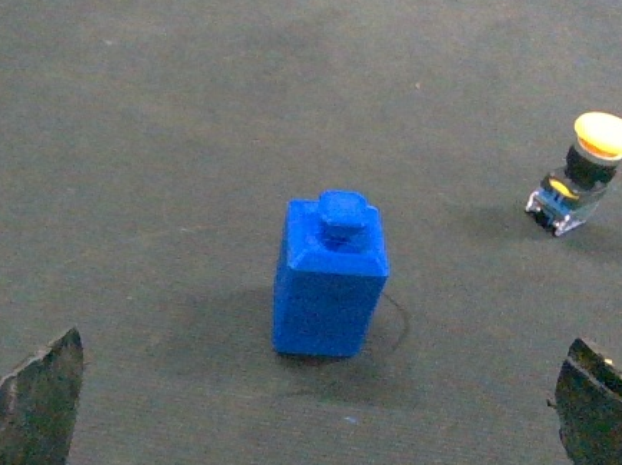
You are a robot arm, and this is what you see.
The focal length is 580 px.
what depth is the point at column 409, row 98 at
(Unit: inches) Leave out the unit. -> 20.6
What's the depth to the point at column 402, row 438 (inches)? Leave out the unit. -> 11.1
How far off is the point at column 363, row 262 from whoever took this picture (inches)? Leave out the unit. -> 10.3
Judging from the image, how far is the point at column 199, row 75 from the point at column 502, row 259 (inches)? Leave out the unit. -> 11.4
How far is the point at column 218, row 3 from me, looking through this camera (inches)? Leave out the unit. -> 23.9
